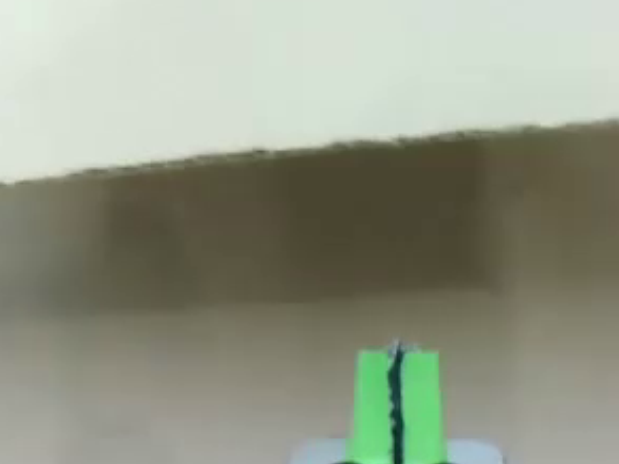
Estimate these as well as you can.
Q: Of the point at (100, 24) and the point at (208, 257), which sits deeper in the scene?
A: point at (208, 257)
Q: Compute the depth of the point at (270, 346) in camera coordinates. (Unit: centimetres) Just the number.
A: 26.1
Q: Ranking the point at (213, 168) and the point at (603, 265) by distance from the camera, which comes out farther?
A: point at (213, 168)
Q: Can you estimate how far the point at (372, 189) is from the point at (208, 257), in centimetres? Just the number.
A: 6.8
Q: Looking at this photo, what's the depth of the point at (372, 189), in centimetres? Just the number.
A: 29.3
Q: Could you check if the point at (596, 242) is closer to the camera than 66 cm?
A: yes
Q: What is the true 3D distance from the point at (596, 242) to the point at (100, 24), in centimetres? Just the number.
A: 18.7
